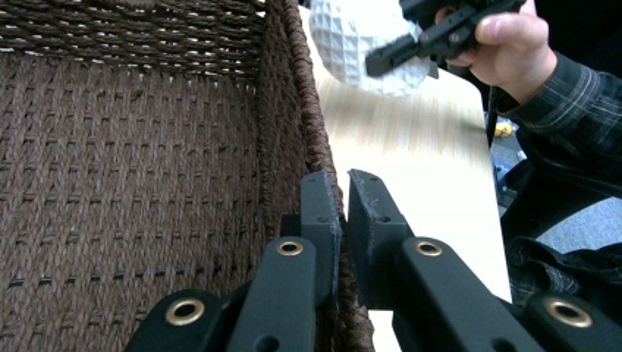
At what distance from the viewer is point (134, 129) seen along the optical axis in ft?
0.78

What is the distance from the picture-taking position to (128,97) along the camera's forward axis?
25.3cm

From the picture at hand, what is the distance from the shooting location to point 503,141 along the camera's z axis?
5.551 feet

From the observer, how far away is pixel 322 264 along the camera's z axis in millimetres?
79

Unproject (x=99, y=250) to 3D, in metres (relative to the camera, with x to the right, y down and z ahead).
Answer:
(-0.127, 0.044, 0.190)

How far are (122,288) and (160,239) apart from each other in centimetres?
3.4

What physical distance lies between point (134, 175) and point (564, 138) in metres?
0.42

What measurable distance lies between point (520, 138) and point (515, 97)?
0.12 m

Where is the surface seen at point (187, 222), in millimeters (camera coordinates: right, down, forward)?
(-83, 31, 212)

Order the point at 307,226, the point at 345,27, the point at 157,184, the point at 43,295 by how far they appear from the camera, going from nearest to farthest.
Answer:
the point at 307,226 → the point at 43,295 → the point at 157,184 → the point at 345,27

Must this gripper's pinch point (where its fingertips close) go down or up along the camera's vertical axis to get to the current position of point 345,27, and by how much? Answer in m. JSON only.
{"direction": "up", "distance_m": 0.124}

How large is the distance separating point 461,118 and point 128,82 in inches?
15.02

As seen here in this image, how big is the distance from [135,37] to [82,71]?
0.05m

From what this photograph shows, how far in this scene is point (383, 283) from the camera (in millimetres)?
79

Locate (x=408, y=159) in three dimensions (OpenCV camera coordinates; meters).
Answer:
(0.102, -0.018, 0.335)

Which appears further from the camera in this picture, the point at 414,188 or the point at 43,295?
the point at 414,188

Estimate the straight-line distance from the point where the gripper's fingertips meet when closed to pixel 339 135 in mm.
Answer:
221

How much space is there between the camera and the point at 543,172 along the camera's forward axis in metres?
0.40

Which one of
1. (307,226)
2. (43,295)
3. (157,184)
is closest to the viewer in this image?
(307,226)

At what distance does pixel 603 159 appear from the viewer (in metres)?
0.35

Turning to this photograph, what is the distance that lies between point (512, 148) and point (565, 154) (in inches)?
59.05

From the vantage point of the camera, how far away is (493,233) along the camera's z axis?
0.30 metres

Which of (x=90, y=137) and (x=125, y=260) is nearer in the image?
(x=125, y=260)

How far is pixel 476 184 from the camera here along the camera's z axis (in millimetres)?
342

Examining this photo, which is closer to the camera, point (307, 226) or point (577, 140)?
point (307, 226)

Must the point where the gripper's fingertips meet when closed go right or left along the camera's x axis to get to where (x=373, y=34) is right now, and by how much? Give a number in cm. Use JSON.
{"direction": "right", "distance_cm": 3.9}

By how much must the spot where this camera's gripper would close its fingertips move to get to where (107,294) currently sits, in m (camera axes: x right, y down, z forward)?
(-0.125, 0.059, 0.065)
